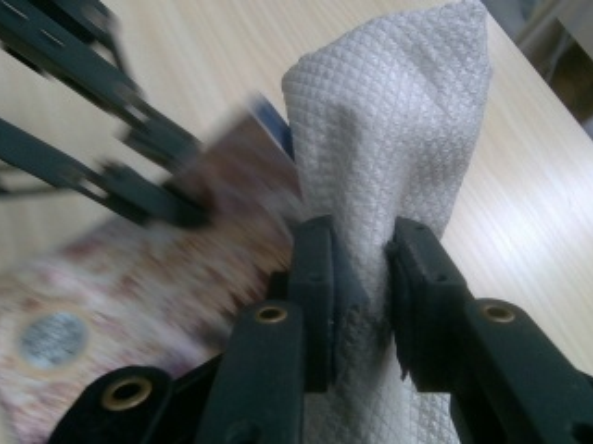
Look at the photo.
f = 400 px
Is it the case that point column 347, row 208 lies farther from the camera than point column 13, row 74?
no
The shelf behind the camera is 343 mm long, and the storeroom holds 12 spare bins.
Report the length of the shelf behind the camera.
The shelf behind the camera is 343 mm long.
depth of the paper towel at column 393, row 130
9.0 cm
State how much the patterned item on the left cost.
The photo can't show its price.
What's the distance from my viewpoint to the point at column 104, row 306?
18.7 cm
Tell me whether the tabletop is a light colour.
Yes, it is light.
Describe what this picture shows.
A dark gripper holds a pale, textured cloth-like sheet above a light wood-look table, while another dark gripper touches a blurry patterned item at the left.
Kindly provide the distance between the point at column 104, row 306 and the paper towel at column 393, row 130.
15.6 cm
